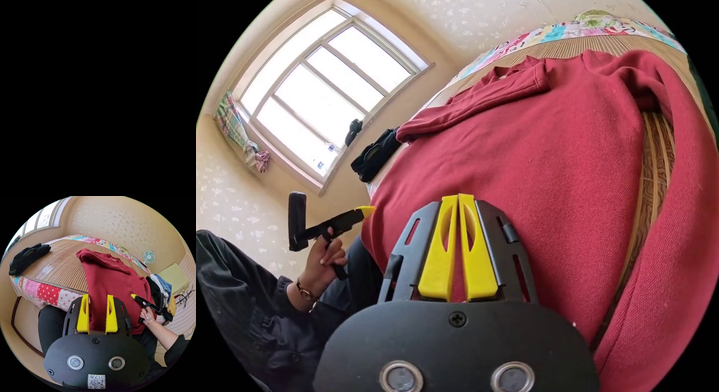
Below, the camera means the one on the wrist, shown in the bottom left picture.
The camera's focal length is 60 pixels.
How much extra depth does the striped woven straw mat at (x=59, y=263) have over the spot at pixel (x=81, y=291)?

48 millimeters

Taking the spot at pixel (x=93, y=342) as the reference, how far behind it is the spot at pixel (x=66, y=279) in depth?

158 millimeters

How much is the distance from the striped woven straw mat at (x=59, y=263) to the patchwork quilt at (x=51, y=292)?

194 millimeters

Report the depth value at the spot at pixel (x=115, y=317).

76 millimeters

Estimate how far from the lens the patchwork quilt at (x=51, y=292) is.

165 millimeters

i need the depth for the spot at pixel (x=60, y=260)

260 millimeters

